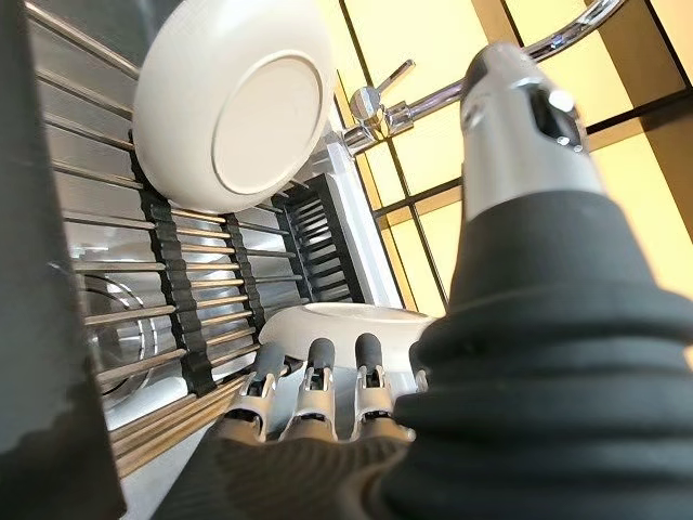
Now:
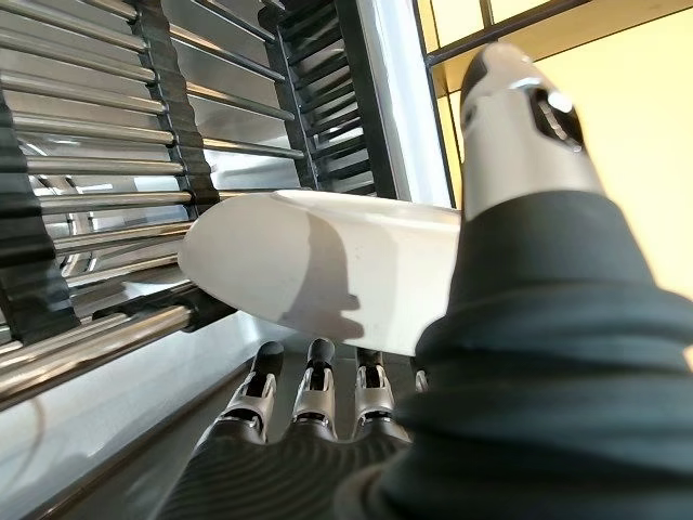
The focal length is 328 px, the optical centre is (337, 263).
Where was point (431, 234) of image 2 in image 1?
[385, 324]
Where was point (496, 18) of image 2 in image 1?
[411, 193]
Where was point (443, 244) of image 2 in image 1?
[391, 328]
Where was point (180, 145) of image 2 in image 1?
[246, 285]
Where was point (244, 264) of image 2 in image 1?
[303, 345]
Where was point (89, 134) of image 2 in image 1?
[211, 287]
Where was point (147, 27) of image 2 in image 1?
[230, 227]
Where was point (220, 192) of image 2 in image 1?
[263, 308]
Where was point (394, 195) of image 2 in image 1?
[363, 300]
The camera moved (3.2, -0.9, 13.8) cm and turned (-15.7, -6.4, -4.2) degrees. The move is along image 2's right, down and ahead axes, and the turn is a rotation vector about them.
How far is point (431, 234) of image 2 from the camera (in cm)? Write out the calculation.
Same point in image 1: (385, 324)
Lens distortion: small
With the camera's turn undone = (385, 324) rotated by (15.7, 6.4, 4.2) degrees = (421, 238)
Parallax in x = 421 - 431 = -10 px
Pixels from centre = 421 - 337 = 84 px
Depth = (focal length * move right - pixels from centre * move ahead) / parallax = (328 * 3.2 - 84 * 13.8) / (-10) = (1049.6 - 1159.2) / (-10) = -109.6 / (-10) = 11.0 cm
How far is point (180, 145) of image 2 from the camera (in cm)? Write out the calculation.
Same point in image 1: (246, 285)
Lens distortion: small
With the camera's turn undone = (246, 285) rotated by (15.7, 6.4, 4.2) degrees = (285, 189)
Parallax in x = 285 - 180 = 105 px
Pixels from centre = 285 - 337 = -52 px
Depth = (focal length * move right - pixels from centre * move ahead) / parallax = (328 * 3.2 - (-52) * 13.8) / 105 = (1049.6 - (-717.6)) / 105 = 1767.2 / 105 = 16.8 cm
